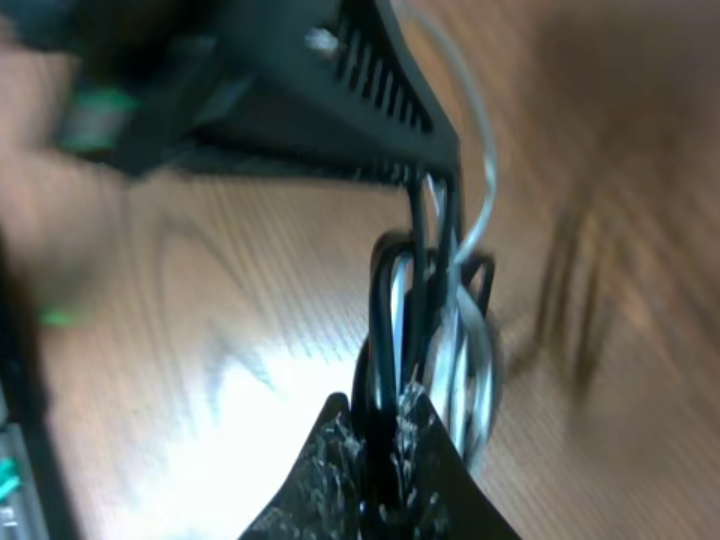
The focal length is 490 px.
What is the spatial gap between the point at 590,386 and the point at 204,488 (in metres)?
0.245

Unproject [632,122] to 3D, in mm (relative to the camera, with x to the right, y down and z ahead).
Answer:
(149, -81, 262)

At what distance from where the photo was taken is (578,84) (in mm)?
277

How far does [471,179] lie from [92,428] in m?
0.325

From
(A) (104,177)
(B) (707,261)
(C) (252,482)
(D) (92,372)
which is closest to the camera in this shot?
(B) (707,261)

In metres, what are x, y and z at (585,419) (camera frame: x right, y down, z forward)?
(0.114, 0.076, 0.244)

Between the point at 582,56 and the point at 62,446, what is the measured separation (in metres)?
0.449

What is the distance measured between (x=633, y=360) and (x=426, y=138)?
0.595 ft

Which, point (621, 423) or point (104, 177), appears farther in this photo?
point (104, 177)

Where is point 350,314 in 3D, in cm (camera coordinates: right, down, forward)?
(-0.6, 2.7, 30.3)

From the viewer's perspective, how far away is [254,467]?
30.8 centimetres

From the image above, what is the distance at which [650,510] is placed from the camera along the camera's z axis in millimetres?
227

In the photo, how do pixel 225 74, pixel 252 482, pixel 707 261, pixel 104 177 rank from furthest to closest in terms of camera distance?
pixel 104 177, pixel 252 482, pixel 707 261, pixel 225 74

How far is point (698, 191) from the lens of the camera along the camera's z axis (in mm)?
244

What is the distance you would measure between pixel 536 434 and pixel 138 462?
0.876 feet

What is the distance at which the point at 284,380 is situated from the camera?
31.1 centimetres

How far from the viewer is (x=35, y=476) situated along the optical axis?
0.353 meters

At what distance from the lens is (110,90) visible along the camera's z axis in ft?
0.285

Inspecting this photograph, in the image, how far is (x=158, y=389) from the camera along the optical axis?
347mm

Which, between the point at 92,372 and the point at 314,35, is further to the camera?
the point at 92,372

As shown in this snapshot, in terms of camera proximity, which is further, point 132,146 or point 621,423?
point 621,423

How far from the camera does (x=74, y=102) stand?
3.64 inches

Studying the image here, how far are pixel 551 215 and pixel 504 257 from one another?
34 millimetres
